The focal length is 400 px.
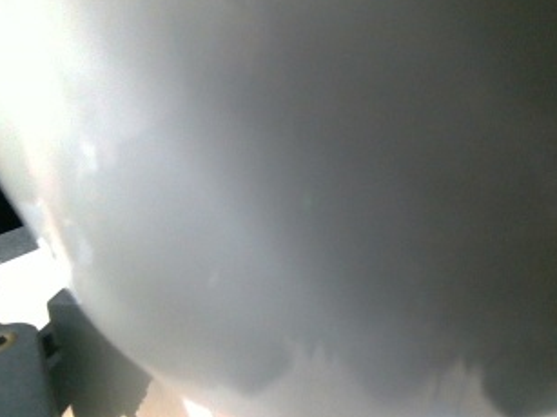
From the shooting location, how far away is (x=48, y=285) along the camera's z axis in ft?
1.74

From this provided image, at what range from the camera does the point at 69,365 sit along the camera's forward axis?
80 mm

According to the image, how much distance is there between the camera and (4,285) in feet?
1.76

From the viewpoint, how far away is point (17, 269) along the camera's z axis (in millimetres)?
558

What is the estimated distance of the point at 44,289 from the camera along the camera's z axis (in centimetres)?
52.6
